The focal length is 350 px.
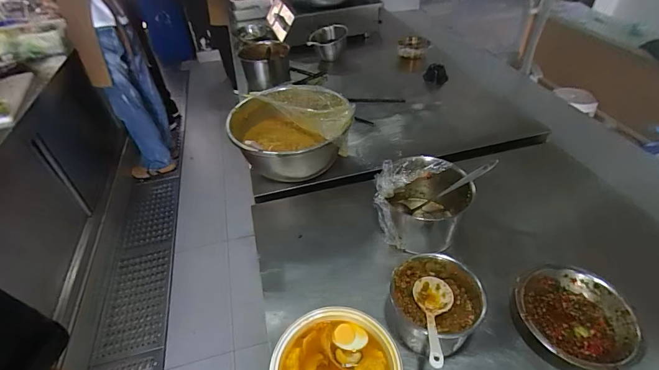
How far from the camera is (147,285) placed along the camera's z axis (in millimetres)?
1756

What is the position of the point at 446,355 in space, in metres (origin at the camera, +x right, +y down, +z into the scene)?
(0.180, 0.263, 0.544)

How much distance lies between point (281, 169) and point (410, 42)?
33.11 inches

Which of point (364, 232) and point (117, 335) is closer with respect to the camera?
point (364, 232)

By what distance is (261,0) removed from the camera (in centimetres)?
177.4

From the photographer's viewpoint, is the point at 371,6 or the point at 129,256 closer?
the point at 371,6

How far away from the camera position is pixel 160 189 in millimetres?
2263

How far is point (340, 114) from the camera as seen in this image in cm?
83.8

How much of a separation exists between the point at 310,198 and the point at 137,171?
6.429ft

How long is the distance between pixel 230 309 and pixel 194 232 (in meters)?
0.59

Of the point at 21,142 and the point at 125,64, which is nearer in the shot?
the point at 21,142

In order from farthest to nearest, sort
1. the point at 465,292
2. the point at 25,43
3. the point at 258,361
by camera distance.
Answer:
1. the point at 25,43
2. the point at 258,361
3. the point at 465,292

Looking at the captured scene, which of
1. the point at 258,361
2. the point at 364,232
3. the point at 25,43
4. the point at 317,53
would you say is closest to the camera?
the point at 364,232

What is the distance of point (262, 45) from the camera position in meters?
1.31

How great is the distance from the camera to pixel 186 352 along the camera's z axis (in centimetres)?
150.8

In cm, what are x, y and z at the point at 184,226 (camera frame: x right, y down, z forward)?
(-87.4, 25.4, 212.9)

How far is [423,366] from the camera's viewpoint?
1.748 feet

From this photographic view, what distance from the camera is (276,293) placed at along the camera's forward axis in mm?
643

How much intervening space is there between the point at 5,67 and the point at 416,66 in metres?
1.90

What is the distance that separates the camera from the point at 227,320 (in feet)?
5.32

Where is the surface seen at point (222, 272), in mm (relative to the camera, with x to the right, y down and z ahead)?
(-555, 455, 1834)

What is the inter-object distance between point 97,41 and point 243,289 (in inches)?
57.67

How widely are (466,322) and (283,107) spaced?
2.119 feet
